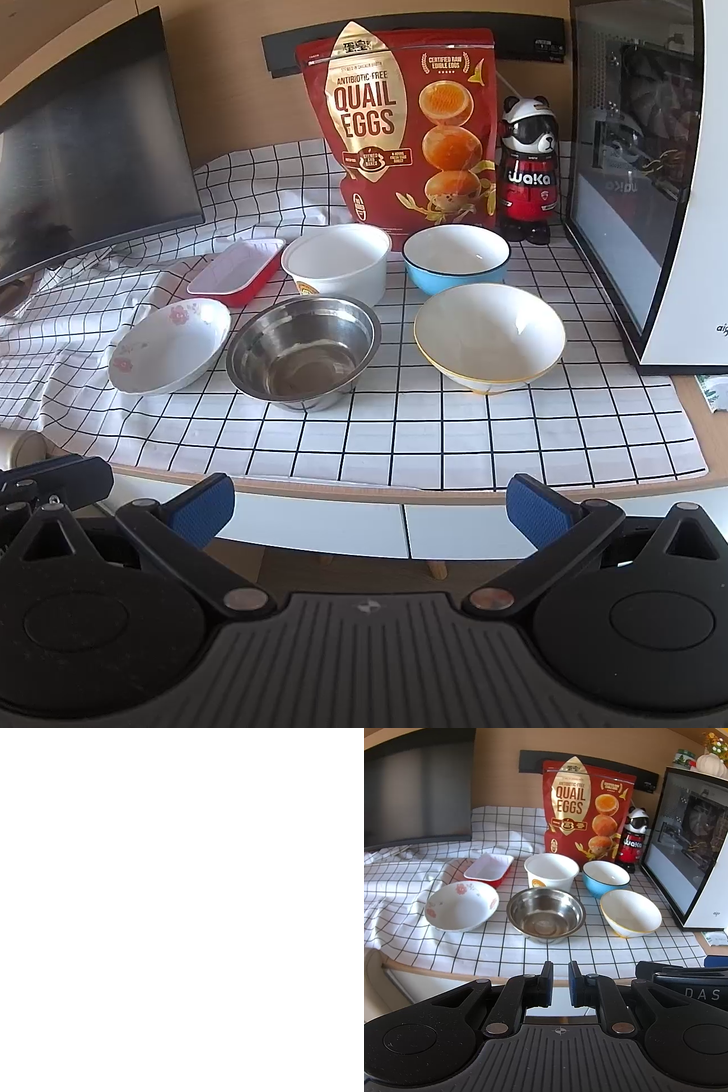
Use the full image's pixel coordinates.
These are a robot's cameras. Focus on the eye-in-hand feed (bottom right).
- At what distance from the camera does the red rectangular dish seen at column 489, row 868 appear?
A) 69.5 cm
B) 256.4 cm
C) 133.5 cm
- A
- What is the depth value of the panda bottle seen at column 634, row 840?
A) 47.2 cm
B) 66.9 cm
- B
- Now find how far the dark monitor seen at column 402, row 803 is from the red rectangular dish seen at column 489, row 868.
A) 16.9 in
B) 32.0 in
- A
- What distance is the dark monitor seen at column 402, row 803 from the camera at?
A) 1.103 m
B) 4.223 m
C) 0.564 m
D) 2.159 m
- C
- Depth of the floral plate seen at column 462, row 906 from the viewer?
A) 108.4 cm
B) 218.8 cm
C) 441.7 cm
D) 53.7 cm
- D
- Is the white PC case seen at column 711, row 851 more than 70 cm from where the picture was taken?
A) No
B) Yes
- A
